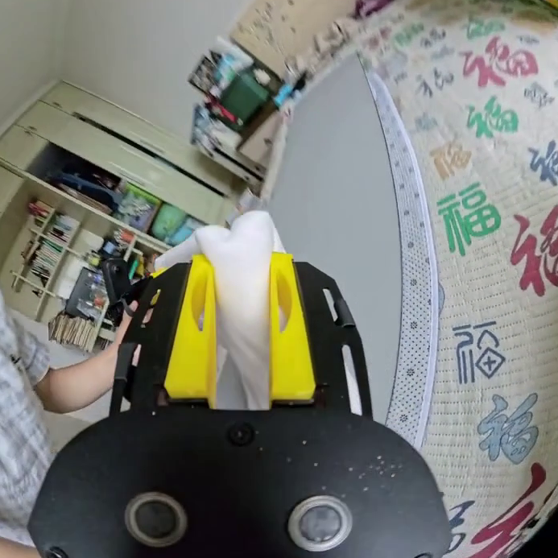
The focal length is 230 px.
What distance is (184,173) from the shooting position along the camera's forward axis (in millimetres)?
2185

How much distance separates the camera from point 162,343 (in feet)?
0.23

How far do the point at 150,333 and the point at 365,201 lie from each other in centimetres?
45.8

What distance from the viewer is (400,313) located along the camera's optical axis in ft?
1.01

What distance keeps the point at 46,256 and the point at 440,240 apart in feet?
9.67

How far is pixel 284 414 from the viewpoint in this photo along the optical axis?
53 mm

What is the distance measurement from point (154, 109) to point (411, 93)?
2.50m

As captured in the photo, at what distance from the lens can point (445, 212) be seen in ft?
1.01

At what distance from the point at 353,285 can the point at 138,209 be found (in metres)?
2.26

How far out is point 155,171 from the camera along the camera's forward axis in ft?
6.45

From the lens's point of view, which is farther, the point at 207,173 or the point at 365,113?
the point at 207,173

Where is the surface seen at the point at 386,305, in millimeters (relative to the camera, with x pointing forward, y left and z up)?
(326, -163, -41)

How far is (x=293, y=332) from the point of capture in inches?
3.11

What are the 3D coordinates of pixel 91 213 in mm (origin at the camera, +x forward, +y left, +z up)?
(1617, 1765, 596)

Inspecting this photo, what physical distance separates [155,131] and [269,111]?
146.8 cm

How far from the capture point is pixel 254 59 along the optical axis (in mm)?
1235

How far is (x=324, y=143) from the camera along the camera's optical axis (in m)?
0.65

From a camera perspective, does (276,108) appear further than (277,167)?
Yes

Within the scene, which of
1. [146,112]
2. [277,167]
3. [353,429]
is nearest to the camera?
[353,429]

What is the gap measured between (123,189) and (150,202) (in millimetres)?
317

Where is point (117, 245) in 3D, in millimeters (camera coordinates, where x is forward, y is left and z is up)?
(1896, 1612, 320)

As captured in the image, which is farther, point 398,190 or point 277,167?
point 277,167

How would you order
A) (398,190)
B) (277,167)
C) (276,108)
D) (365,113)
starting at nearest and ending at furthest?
(398,190) → (365,113) → (277,167) → (276,108)
